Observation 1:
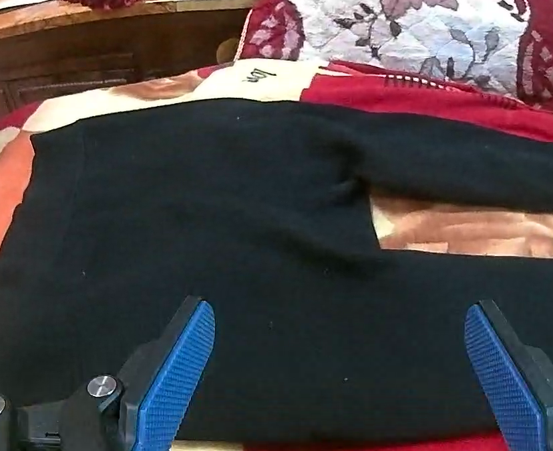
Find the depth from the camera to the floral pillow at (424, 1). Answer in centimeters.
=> 46.8 centimetres
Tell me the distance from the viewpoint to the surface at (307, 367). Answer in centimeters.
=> 20.1 centimetres
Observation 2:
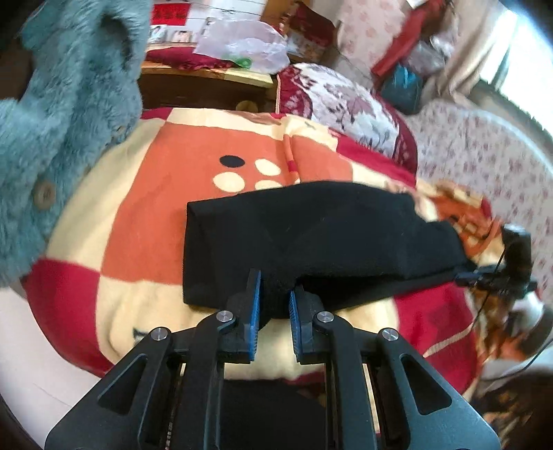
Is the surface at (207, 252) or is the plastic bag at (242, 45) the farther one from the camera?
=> the plastic bag at (242, 45)
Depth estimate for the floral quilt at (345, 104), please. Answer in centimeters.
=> 50.6 centimetres
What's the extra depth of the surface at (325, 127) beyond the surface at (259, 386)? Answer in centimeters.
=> 34.6 centimetres
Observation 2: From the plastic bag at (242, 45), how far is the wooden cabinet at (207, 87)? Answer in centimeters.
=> 20.0 centimetres
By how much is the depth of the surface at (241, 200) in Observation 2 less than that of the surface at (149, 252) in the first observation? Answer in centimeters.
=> 5.5 centimetres
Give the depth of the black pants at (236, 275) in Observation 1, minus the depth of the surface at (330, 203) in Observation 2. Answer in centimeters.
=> 4.6 centimetres
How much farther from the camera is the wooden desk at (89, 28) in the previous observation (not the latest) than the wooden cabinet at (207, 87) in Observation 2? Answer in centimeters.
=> 14.1 centimetres
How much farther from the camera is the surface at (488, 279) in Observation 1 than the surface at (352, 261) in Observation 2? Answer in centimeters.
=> 9.3 centimetres
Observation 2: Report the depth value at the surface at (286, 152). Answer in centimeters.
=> 30.9 centimetres
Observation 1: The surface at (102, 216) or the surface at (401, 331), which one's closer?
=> the surface at (401, 331)
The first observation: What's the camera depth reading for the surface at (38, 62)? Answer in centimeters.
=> 78.5 centimetres
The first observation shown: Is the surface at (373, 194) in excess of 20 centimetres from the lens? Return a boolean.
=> true
